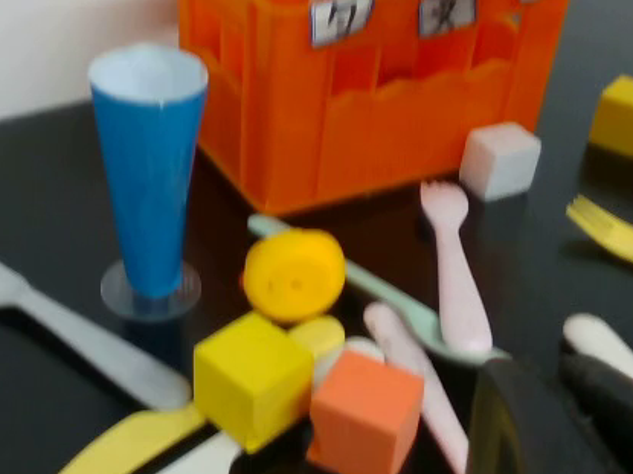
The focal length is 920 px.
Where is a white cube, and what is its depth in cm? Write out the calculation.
Location: (502, 153)
Opposite edges: (490, 200), (509, 121)
Size in the image = sqrt((509 - 490)**2 + (200 - 121)**2) = 81 px
Actual size ~ 5.0 cm
Distance = focal length * actual size / size in the image = 920 * 5.0 / 81 = 56.8 cm
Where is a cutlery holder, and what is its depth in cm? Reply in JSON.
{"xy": [353, 95], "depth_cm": 51.0}
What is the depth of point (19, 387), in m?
0.42
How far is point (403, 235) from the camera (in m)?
0.53
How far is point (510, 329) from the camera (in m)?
0.45
